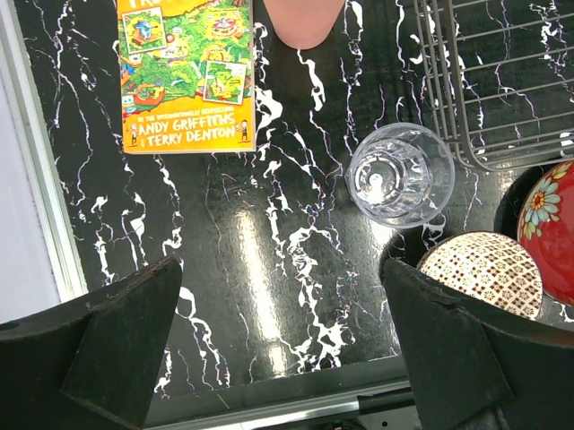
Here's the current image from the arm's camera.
Query: If you packed items into a bag while scanning the picture left to right, would the book go in after the pink cup?
(A) yes
(B) no
Result: (B)
Query: Relative to the book, is steering to the right a move away from or toward it?
(A) toward
(B) away from
Result: (B)
